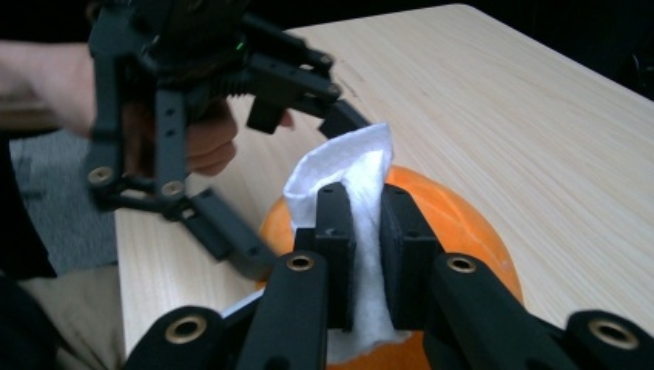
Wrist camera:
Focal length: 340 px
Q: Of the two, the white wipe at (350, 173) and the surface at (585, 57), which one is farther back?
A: the surface at (585, 57)
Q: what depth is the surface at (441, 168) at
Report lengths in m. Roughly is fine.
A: about 0.32 m
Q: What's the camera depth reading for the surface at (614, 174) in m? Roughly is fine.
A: about 0.32 m
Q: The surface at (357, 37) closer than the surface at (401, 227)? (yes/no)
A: no
